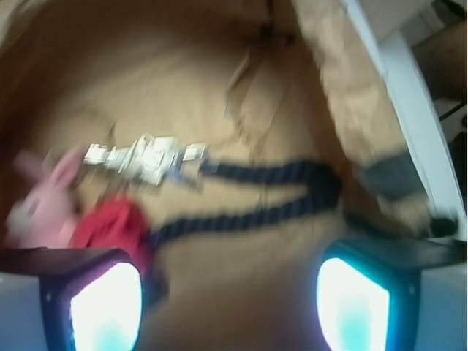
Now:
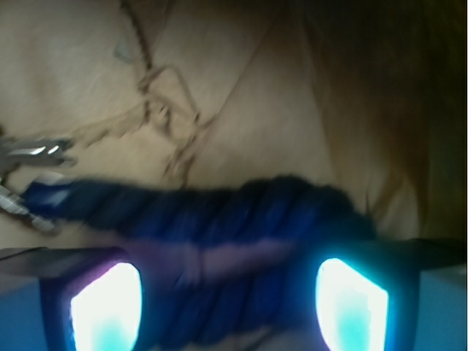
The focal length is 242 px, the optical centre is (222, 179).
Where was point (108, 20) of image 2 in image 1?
[221, 100]
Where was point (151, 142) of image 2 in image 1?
[241, 146]
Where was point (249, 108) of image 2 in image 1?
[279, 128]
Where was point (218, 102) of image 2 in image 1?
[267, 127]
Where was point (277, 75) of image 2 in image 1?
[289, 114]
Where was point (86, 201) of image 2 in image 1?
[218, 171]
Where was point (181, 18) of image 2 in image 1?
[249, 97]
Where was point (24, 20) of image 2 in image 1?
[184, 100]
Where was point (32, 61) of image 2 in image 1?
[190, 118]
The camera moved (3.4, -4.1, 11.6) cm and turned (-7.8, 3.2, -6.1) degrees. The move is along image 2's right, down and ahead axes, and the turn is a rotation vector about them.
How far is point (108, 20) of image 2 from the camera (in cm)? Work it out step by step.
Match in image 1: (221, 100)
Lens distortion: too large to triangulate
Depth ≈ 7.4 cm
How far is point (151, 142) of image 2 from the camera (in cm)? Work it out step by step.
Match in image 1: (241, 146)
Lens distortion: small
With the camera's turn undone = (241, 146) rotated by (7.8, -3.2, 6.1) degrees = (233, 113)
Parallax in x = 233 - 151 = 82 px
Pixels from centre = 233 - 222 = 11 px
Depth = (focal length * move right - pixels from centre * move ahead) / parallax = (242 * 3.4 - 11 * 11.6) / 82 = (822.8 - 127.6) / 82 = 695.2 / 82 = 8.5 cm
